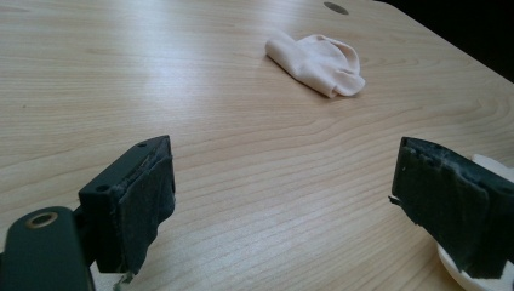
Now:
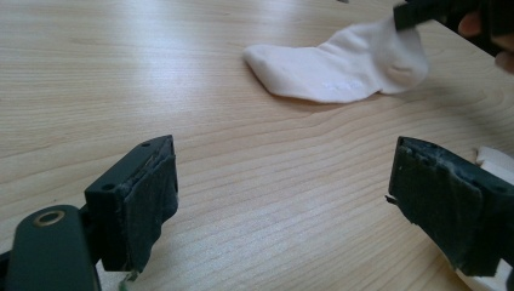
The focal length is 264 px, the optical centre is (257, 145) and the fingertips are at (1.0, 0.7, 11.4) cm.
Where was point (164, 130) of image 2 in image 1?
[175, 136]
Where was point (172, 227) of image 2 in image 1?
[184, 226]
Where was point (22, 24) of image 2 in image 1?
[42, 36]
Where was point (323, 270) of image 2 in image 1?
[324, 269]
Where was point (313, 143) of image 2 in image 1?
[315, 150]
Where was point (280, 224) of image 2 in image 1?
[284, 225]
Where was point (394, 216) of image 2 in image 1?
[391, 219]
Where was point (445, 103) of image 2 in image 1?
[442, 112]
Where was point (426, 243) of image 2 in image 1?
[421, 244]
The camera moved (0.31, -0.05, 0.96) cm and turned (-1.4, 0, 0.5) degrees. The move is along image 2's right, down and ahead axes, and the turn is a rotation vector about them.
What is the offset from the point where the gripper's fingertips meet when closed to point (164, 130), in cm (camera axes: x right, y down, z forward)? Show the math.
Same point in image 1: (175, 136)
Lens distortion: small
Without the rotation = (175, 136) rotated by (1.4, 0, -0.5) degrees = (175, 130)
Parallax in x = 175 - 164 = 11 px
Pixels from centre = 175 - 257 = -82 px
Depth = (focal length × move right - pixels from centre × move ahead) / parallax = (264 × 0.31 - (-82) × 0.96) / 11 = (81.84 - (-78.72)) / 11 = 160.56 / 11 = 14.6 cm
Right of the camera = (x - centre x) × depth / focal length = (164 - 257) × 14.6 / 264 = -5.1 cm
Down from the camera = (y - centre y) × depth / focal length = (130 - 145) × 14.6 / 264 = -0.8 cm
Offset = (right, down, depth) - fingertips = (-5.1, -0.8, 14.6) - (1.0, 0.7, 11.4) = (-6.1, -1.5, 3.2) cm
Between the fingers? no
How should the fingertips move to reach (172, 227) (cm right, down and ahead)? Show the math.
Same point in image 1: (184, 226)
Lens distortion: small
Without the rotation = (184, 226) rotated by (1.4, 0, -0.5) degrees = (185, 220)
Parallax in x = 185 - 172 = 13 px
Pixels from centre = 185 - 257 = -72 px
Depth = (focal length × move right - pixels from centre × move ahead) / parallax = (264 × 0.31 - (-72) × 0.96) / 13 = (81.84 - (-69.12)) / 13 = 150.96 / 13 = 11.6 cm
Right of the camera = (x - centre x) × depth / focal length = (172 - 257) × 11.6 / 264 = -3.7 cm
Down from the camera = (y - centre y) × depth / focal length = (227 - 145) × 11.6 / 264 = 3.6 cm
Offset = (right, down, depth) - fingertips = (-3.7, 3.6, 11.6) - (1.0, 0.7, 11.4) = (-4.7, 2.9, 0.2) cm
Between the fingers? no
